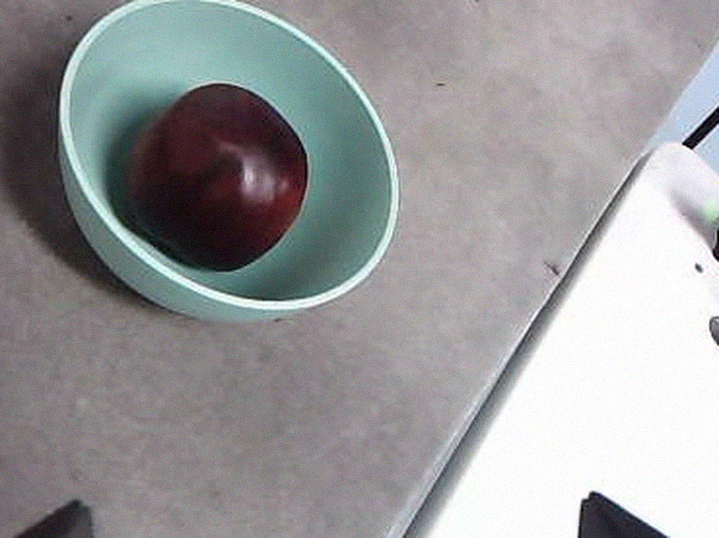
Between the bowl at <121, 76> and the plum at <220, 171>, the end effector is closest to the plum.
